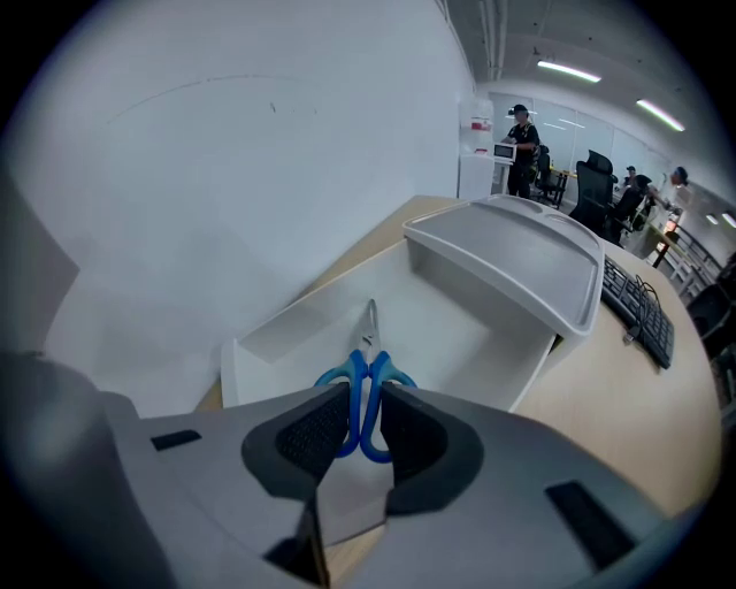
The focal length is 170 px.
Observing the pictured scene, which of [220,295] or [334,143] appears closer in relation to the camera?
[220,295]

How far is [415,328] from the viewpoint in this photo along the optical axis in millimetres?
164

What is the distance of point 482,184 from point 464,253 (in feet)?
5.239

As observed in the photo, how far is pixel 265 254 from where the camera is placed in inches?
7.86

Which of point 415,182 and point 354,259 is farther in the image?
point 415,182

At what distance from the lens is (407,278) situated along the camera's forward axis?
0.204 meters

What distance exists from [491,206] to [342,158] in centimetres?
25.2

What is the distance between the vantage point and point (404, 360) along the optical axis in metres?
0.147

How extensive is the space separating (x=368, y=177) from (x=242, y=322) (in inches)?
13.89

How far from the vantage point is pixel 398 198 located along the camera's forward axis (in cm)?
45.4

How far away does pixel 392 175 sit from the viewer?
0.397m

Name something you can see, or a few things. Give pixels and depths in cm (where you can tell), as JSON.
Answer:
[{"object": "keyboard", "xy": [644, 310]}, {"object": "box", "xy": [447, 334]}, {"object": "lid", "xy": [516, 258], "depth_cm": 12.1}]

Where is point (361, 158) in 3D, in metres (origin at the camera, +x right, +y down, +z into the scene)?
(-0.013, -0.272, 0.289)

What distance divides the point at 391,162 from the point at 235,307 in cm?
46.0

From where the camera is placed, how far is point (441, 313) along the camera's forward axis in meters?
0.168

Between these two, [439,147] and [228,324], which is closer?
[228,324]

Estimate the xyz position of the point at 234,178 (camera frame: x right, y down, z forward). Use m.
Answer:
(-0.145, -0.127, 0.138)

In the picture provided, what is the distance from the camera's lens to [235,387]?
10.4 cm
